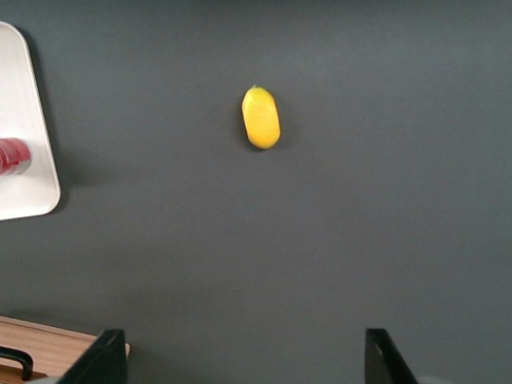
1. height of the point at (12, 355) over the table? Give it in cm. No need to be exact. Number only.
13
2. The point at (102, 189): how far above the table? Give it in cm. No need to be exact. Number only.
0
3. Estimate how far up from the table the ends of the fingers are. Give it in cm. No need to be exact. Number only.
45
